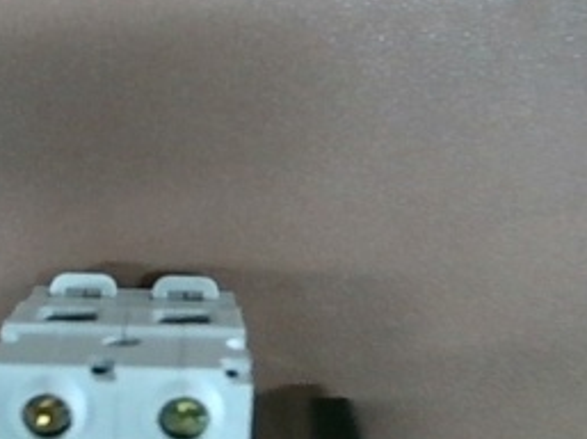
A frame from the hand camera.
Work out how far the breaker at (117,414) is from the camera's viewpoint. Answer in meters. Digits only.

0.120

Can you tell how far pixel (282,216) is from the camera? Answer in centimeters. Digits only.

15.6

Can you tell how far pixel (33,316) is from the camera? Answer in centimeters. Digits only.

13.7

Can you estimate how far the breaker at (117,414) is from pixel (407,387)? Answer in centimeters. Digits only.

6.2

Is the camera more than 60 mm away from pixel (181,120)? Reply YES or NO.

YES

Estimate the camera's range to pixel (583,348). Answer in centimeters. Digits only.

16.4

